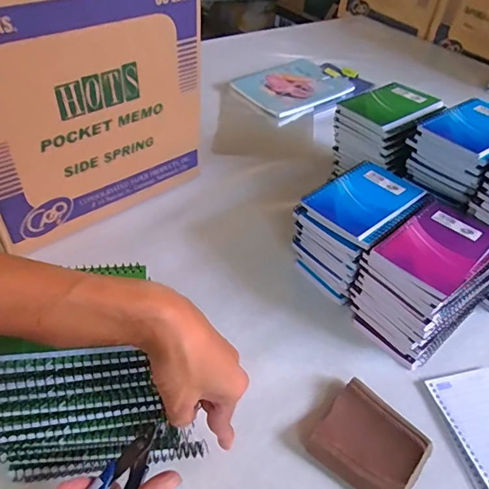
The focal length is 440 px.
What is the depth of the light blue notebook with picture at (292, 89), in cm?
91.8
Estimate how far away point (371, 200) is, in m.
0.495
